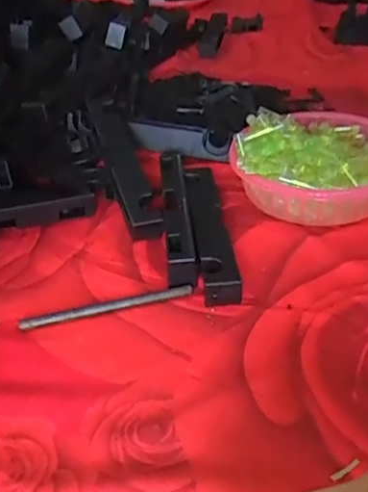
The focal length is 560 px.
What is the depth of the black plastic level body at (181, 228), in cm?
53.0
